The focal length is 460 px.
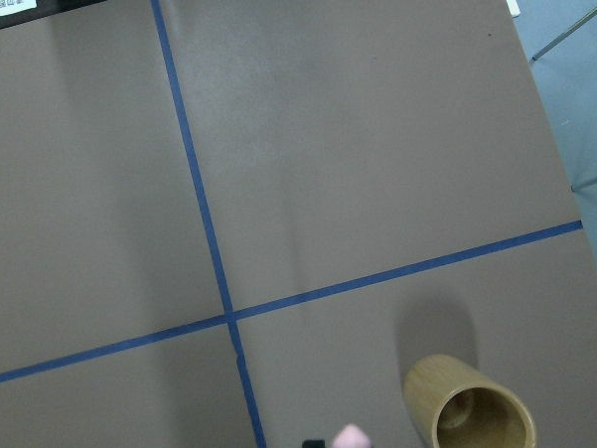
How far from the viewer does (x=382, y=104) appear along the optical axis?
519mm

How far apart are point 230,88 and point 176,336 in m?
0.285

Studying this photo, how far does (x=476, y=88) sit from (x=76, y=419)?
57.3 centimetres

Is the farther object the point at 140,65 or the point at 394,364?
the point at 140,65

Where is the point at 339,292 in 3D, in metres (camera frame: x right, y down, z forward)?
(0.044, 0.075, 0.502)

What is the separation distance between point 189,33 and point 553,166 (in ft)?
1.446

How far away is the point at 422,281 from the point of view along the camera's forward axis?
0.500 meters

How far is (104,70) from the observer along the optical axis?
0.535 meters

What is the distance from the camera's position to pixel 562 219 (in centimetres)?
50.2

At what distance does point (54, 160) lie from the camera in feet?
1.729

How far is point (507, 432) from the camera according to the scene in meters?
0.411

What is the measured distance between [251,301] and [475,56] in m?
0.374

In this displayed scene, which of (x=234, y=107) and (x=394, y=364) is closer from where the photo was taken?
(x=394, y=364)

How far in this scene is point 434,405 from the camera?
0.392 meters

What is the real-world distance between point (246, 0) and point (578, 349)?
0.536 m

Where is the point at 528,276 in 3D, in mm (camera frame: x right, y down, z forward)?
(249, 57, 497)

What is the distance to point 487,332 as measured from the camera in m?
0.493

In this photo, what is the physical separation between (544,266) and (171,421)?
1.432 feet

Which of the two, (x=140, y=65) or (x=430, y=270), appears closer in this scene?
(x=430, y=270)

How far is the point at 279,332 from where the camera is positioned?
0.500 m

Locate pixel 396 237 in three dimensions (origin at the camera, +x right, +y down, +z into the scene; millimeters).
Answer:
(108, 15, 506)
